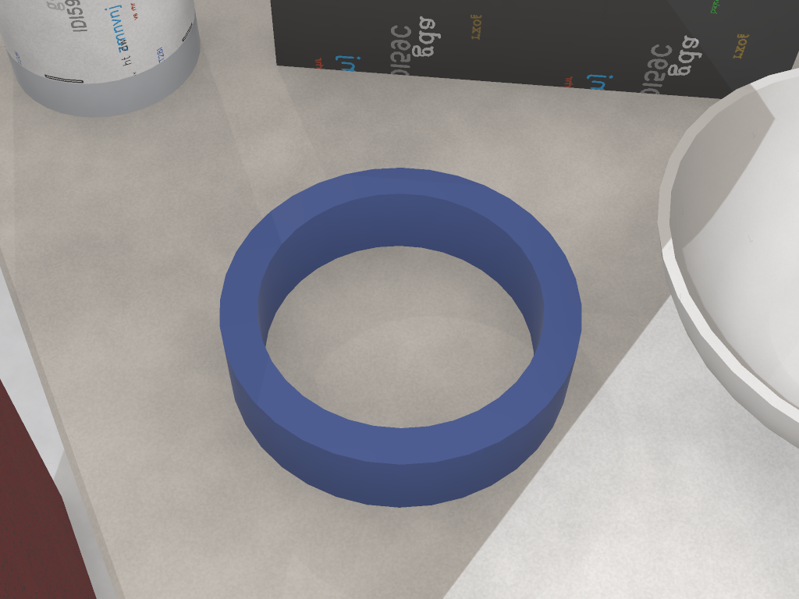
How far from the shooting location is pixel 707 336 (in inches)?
10.40

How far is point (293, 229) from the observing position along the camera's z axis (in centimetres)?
31.0

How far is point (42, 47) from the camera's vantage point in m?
0.345

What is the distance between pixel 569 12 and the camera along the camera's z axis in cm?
35.3

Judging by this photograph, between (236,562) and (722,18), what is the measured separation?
0.220 m

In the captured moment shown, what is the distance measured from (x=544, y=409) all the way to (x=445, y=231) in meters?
0.072

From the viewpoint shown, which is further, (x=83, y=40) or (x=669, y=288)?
(x=83, y=40)

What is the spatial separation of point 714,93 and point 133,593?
0.243 m

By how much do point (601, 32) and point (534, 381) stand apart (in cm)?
13.4

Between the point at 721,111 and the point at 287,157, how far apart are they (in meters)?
0.135

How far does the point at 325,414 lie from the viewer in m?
0.276

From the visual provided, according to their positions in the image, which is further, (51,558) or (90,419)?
(51,558)

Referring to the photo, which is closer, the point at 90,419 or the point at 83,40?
the point at 90,419

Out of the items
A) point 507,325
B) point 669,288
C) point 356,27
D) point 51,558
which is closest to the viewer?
point 669,288

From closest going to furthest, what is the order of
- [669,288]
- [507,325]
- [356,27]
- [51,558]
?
[669,288] < [507,325] < [356,27] < [51,558]

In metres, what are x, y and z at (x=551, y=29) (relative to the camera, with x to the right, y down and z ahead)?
(0.049, -0.087, 0.359)

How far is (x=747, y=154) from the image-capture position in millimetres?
324

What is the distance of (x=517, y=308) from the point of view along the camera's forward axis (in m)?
0.326

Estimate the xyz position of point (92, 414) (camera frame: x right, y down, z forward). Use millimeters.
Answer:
(-83, 31, 303)

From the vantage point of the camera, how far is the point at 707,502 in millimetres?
291

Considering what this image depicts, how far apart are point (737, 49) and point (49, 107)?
225mm

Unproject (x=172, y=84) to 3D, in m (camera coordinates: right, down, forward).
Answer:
(-0.076, -0.072, 0.373)

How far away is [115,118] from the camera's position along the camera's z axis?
0.367 meters
